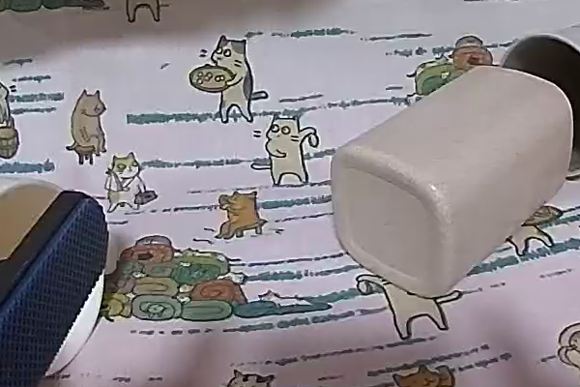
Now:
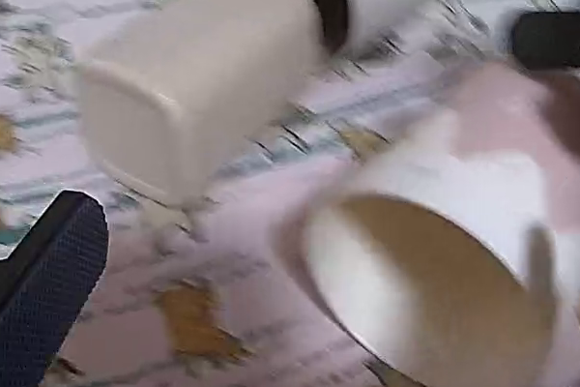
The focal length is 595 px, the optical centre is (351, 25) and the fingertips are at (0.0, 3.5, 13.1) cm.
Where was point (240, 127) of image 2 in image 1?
[496, 223]
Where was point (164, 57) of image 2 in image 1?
[432, 148]
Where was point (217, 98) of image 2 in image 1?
[482, 191]
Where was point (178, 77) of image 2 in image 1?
[446, 168]
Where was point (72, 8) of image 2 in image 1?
[326, 99]
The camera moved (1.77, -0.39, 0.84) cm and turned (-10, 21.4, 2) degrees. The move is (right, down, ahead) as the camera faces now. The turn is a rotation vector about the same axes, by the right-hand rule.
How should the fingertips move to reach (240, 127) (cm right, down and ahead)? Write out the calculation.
In image 1: (496, 223)
Lens distortion: too large to triangulate
Depth ≈ 24.4 cm
Right of the camera = (x - centre x) · depth / focal length = (240 - 351) · 24.4 / 595 = -4.6 cm
Down from the camera = (y - centre y) · depth / focal length = (127 - 25) · 24.4 / 595 = 4.2 cm
From the fingertips = (right, down, depth) - fingertips = (-4.6, 4.2, 24.4) - (0.0, 3.5, 13.1) = (-4.6, 0.7, 11.3) cm
Between the fingers? no
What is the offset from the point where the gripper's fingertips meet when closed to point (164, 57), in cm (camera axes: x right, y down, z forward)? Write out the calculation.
In image 1: (432, 148)
Lens distortion: too large to triangulate
Depth ≈ 21.9 cm
Right of the camera ≈ -7.1 cm
Down from the camera ≈ 1.2 cm
From the fingertips = (right, down, depth) - fingertips = (-7.1, 1.2, 21.9) - (0.0, 3.5, 13.1) = (-7.1, -2.3, 8.8) cm
Between the fingers? no
